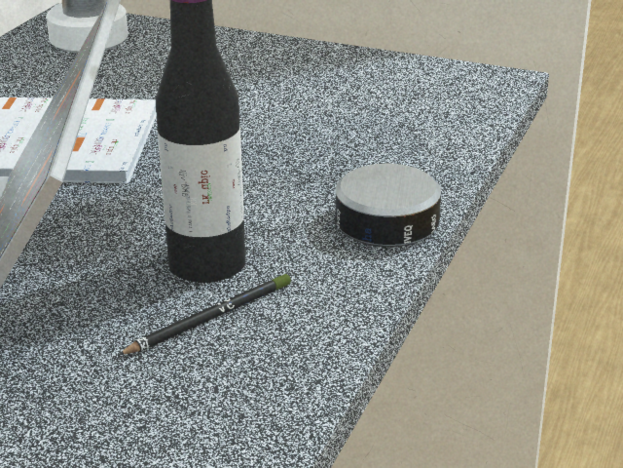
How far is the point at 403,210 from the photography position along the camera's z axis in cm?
92.0

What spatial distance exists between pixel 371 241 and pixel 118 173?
9.57 inches

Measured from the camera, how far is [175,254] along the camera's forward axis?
89.3 centimetres

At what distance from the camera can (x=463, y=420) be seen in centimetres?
168.8

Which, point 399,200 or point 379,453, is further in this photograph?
point 379,453

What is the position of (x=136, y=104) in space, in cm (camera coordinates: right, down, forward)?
(-16.9, -12.5, 114.6)

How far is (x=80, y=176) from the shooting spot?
1035mm

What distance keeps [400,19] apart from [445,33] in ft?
0.188

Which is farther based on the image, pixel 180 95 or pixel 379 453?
pixel 379 453

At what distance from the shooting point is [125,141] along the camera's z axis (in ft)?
3.532

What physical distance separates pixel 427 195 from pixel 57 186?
354 mm

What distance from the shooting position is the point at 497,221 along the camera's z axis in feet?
4.960

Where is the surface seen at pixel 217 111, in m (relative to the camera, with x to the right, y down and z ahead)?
(-0.066, -0.085, 0.830)

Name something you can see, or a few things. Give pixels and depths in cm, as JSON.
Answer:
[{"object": "can", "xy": [387, 205], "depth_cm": 92.5}]

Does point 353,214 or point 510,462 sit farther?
point 510,462

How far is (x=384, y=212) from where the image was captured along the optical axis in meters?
0.920

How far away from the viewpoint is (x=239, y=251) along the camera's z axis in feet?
2.956

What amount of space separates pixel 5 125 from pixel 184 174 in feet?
1.080
